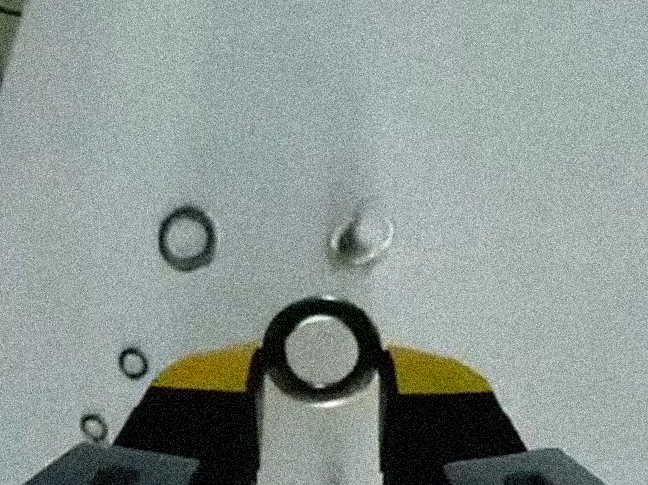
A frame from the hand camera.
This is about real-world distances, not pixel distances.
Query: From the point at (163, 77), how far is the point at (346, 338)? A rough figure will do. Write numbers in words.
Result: Seven inches
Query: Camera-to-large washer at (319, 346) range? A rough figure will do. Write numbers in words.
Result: Nine inches
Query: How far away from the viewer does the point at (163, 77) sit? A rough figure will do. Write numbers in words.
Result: Nine inches
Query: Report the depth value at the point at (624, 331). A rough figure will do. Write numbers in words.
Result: Nine inches
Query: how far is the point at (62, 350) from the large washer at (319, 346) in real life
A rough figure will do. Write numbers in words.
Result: Six inches
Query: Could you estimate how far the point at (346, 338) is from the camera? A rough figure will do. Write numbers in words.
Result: Nine inches
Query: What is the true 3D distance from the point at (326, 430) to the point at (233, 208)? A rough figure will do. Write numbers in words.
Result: Five inches
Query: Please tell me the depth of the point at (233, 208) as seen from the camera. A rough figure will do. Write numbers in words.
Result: Nine inches
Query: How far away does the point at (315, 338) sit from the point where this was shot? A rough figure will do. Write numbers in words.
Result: Nine inches
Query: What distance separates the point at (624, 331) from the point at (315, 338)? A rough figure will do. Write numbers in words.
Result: Eight inches
